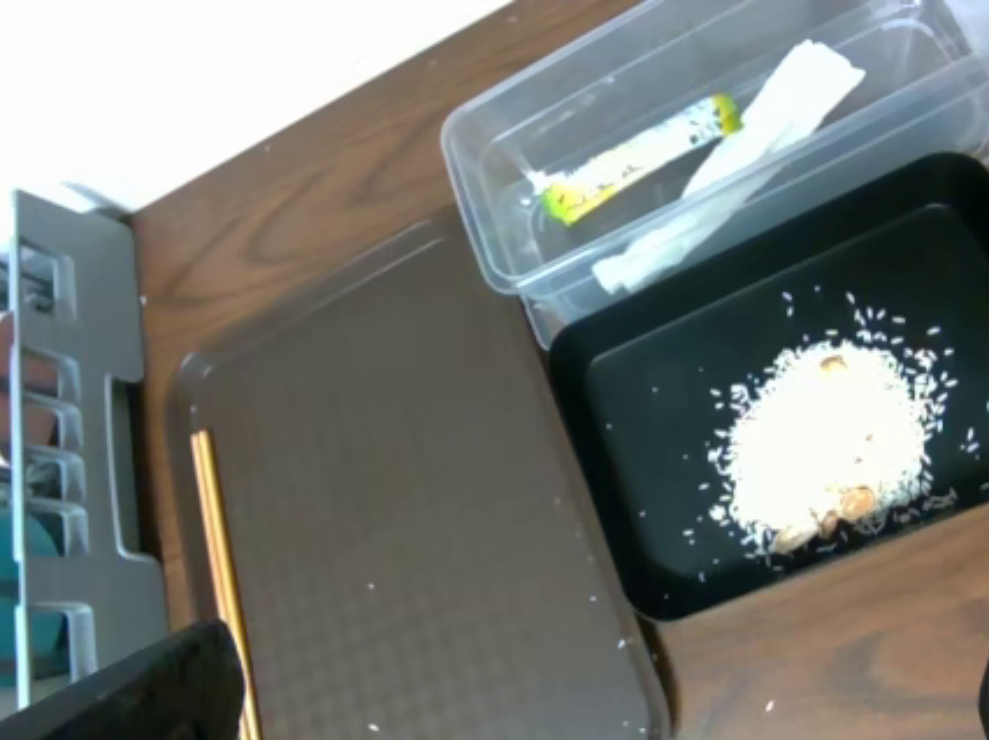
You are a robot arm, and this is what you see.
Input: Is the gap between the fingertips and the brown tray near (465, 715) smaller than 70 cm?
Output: Yes
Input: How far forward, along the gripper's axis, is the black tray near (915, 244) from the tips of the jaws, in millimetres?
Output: 376 mm from the fingertips.
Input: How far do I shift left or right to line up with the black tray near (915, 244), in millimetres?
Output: 184 mm to the right, roughly.
